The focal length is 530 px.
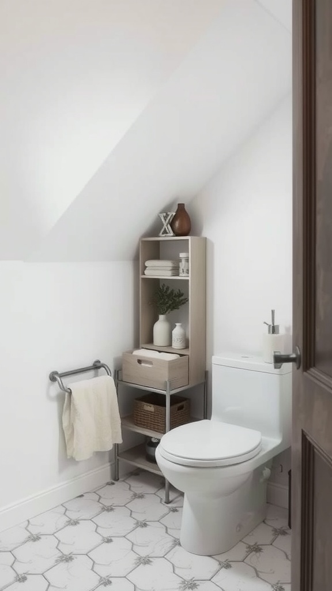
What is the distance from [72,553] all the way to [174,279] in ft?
4.75

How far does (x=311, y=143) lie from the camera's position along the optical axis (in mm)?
1114

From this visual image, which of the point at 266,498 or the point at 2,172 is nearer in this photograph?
the point at 2,172

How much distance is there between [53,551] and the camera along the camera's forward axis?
228cm

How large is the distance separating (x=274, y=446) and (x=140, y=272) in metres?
1.21

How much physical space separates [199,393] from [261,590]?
4.06 feet

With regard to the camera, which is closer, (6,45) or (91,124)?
(6,45)

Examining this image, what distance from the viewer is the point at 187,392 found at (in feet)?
10.5

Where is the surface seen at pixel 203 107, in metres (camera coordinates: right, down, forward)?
(0.17, -0.86, 2.41)

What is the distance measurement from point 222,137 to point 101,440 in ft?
5.52

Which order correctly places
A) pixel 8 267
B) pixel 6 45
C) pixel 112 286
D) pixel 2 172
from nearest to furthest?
pixel 6 45, pixel 2 172, pixel 8 267, pixel 112 286

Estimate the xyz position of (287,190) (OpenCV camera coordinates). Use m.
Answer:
(0.61, -0.53, 2.66)

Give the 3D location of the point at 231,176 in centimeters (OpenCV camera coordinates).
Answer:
(36, -64, 288)

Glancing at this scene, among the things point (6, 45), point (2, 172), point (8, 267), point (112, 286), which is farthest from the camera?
point (112, 286)

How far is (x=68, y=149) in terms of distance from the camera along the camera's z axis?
2178 millimetres

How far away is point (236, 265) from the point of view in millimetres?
2875

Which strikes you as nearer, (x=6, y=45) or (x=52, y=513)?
(x=6, y=45)

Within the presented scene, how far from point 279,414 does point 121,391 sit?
1.01 meters

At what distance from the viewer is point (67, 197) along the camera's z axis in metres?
2.36

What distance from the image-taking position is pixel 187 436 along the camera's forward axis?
239 centimetres

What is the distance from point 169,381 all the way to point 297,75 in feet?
6.07

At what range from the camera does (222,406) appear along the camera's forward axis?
8.85 feet

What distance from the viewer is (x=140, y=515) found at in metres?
2.60
